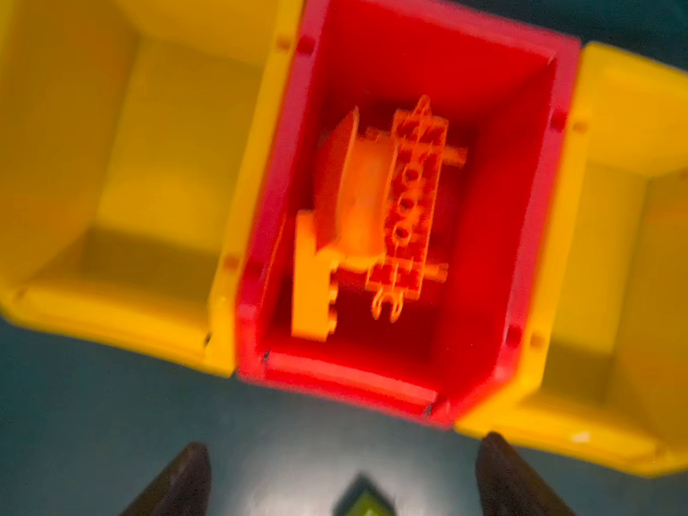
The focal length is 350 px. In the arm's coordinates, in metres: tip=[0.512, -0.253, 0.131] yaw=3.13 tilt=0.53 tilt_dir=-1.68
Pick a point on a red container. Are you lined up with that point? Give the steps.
Red container: pixel (385, 22)
Where the gripper would land: (326, 372)
Offset right in the image ~ 0.023 m
Offset up in the image ~ 0.143 m
Image right, in the arm's axes = (cos(yaw), sin(yaw)) = (cos(3.13), sin(3.13)) = (-1.000, 0.012)
Image up, in the arm's axes = (-sin(yaw), cos(yaw)) = (-0.012, -1.000)
Move = offset right * image right + offset up * image up = 0.023 * (-1.000, 0.012) + 0.143 * (-0.012, -1.000) = (-0.025, -0.143) m
Goal = tip + move = (0.512, -0.253) + (-0.025, -0.143) = (0.487, -0.396) m
Length of the move = sqrt((-0.025)**2 + (-0.143)**2) = 0.145 m
Lined up (within 0.02 m)? 0.145 >= 0.02, so no
